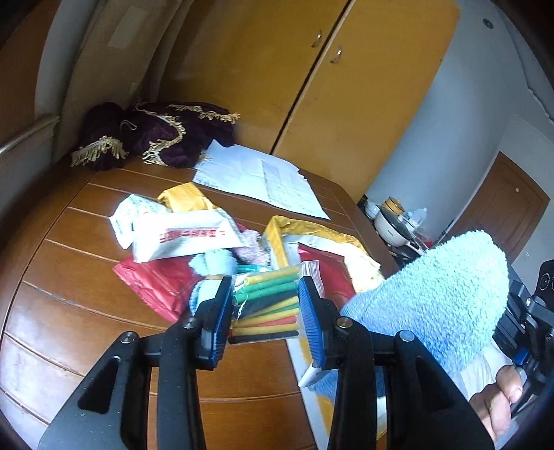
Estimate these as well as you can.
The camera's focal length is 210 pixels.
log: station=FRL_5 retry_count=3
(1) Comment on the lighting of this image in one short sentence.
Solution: The scene is brightly lit, and the objects are easy to make out.
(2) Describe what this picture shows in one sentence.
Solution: A black gripper holds a small packet with colourful stripes over a wooden surface with a pile of crumpled packets and cloths, a yellow-edged container and a fluffy light blue item nearby.
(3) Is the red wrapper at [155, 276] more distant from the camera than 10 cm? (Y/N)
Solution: Y
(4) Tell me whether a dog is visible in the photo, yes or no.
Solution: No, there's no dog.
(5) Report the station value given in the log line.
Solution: The station is FRL_5.
